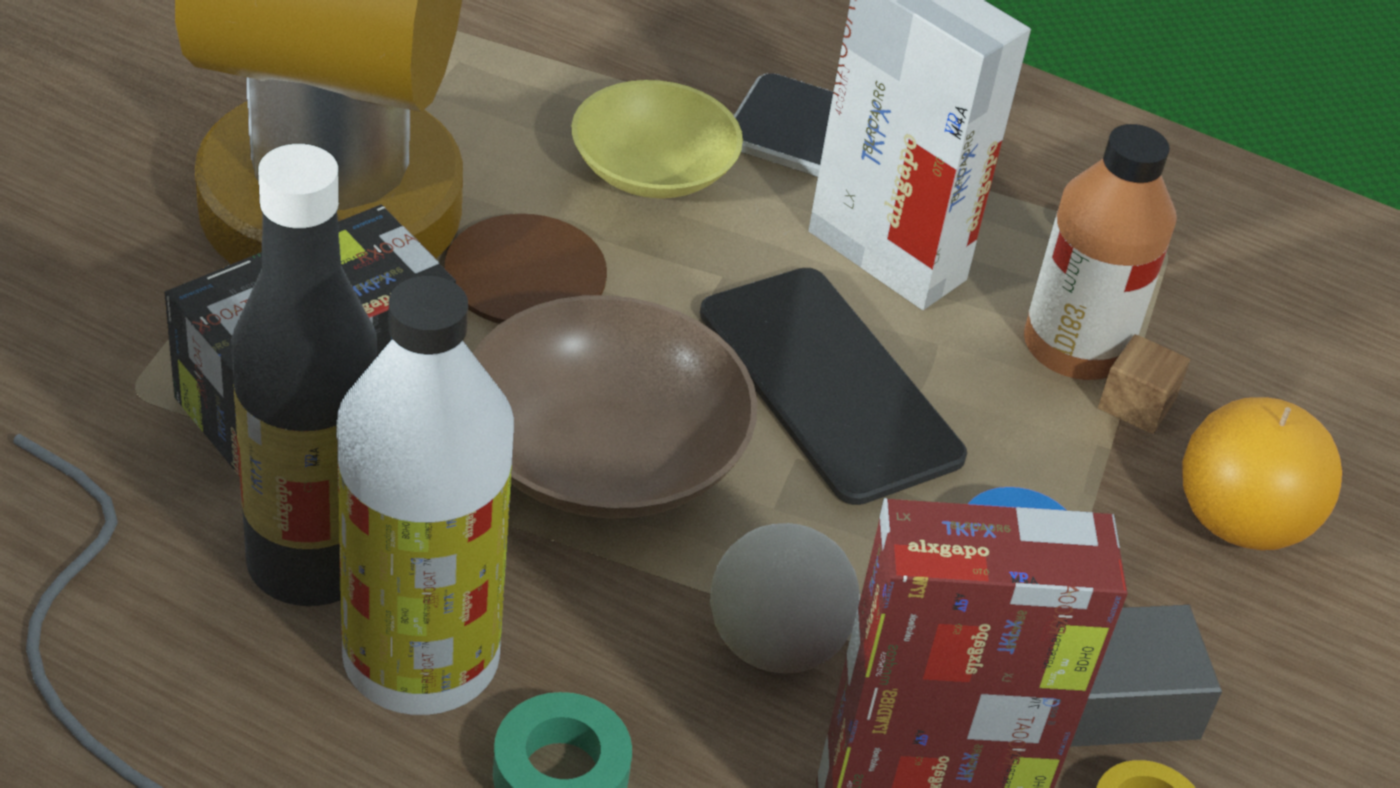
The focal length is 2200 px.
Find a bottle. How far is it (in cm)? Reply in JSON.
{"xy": [1103, 257], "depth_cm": 109.1}
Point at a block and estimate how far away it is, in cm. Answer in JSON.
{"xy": [1143, 383], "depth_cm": 110.8}
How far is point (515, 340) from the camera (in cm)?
108.6
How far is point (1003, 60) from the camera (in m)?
1.074
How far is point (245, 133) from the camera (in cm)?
116.6
